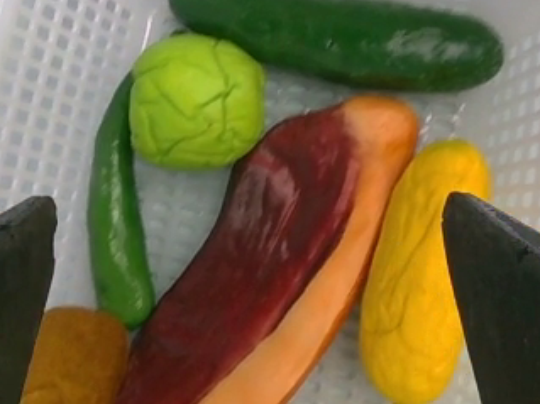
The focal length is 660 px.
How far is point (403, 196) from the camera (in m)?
0.293
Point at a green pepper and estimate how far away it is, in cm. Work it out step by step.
Pixel: (115, 207)
Edge pixels: (104, 115), (129, 328)
Apparent size = sqrt((129 - 104)^2 + (328 - 115)^2) = 214 px
Actual size ≈ 10.8 cm
Depth = focal length * actual size / apparent size = 660 * 10.8 / 214 = 33.3 cm
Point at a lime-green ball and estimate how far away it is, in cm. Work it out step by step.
Pixel: (197, 100)
Edge pixels: (197, 34), (197, 169)
Apparent size = 169 - 34 = 135 px
Actual size ≈ 6.4 cm
Depth = focal length * actual size / apparent size = 660 * 6.4 / 135 = 31.3 cm
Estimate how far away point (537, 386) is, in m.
0.100
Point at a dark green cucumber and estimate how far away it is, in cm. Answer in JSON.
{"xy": [336, 34], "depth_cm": 31.5}
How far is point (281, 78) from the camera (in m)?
0.356
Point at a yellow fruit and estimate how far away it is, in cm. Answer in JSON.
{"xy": [420, 266], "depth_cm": 27.8}
